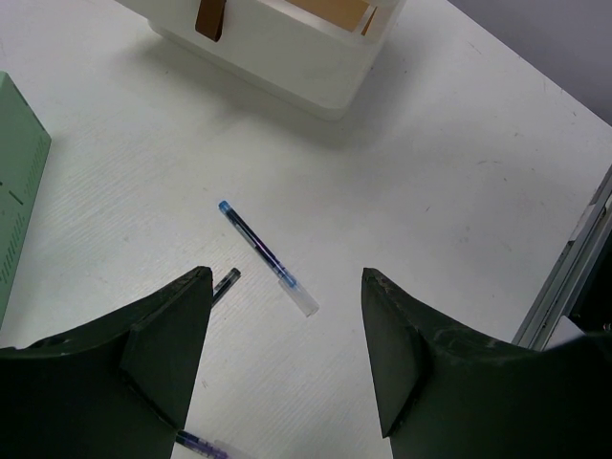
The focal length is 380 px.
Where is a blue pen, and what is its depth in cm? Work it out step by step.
Position in the image: (290, 284)
Edge pixels: (220, 202), (314, 312)
Size in the image = sqrt((314 - 220)^2 + (312 - 202)^2) = 145 px
Actual size ≈ 14.3 cm
Depth = focal length * actual size / size in the image = 380 * 14.3 / 145 = 37.5 cm
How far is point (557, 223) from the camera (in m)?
0.465
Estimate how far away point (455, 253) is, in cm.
41.8
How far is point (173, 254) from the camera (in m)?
0.355
